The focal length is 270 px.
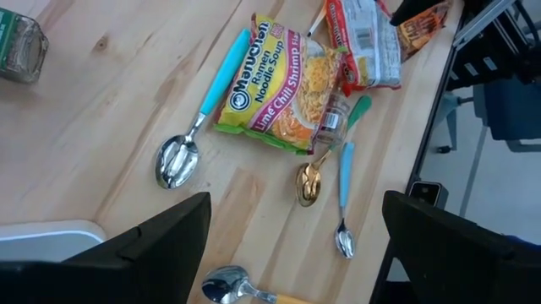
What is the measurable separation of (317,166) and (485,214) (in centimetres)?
242.9

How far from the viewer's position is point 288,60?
0.947ft

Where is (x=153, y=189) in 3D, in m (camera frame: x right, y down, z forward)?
(-0.117, 0.034, 0.267)

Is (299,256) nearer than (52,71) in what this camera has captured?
No

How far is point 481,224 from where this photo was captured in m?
2.08

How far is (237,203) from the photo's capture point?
0.31 metres

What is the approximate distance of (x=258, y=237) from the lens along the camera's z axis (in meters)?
0.32

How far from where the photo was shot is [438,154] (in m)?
1.83

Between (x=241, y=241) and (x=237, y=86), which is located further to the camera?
(x=241, y=241)

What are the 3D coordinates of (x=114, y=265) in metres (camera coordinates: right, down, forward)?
(-0.032, 0.022, 0.054)

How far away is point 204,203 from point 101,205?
0.653 feet

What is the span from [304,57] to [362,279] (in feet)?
1.03

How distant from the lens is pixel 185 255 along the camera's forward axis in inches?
3.28

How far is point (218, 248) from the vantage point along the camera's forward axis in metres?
0.29

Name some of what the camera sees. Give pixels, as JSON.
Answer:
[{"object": "glass jar", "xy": [334, 122]}]

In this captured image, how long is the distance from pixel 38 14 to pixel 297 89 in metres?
0.24

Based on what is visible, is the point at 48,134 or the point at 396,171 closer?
the point at 48,134

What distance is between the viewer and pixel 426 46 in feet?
1.57
